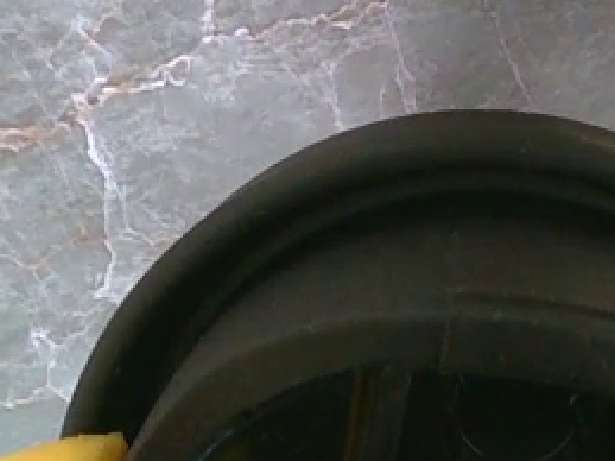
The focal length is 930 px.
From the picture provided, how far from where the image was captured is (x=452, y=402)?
86 millimetres

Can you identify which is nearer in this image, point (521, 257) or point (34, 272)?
point (521, 257)

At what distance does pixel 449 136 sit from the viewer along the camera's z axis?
89 millimetres

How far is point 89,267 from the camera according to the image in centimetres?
21.8

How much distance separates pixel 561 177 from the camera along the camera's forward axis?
88 millimetres

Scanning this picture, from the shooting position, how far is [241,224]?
0.094 meters

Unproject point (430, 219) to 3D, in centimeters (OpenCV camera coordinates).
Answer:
(1.2, -0.1, 8.8)

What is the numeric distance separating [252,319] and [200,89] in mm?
134

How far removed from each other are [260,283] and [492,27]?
4.90 inches

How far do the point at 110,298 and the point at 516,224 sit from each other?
0.147 metres

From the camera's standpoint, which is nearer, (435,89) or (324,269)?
(324,269)

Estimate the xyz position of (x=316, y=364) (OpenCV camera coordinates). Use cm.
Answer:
(0.1, 1.0, 7.6)

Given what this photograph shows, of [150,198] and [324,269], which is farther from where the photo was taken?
[150,198]

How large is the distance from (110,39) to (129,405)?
12.6cm

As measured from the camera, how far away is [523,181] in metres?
0.088

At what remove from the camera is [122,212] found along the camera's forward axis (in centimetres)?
21.5

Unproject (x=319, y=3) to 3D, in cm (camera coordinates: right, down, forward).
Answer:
(0.3, -5.0, 20.2)

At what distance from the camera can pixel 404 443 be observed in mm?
87

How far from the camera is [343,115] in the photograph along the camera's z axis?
205mm

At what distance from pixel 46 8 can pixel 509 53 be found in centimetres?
10.2
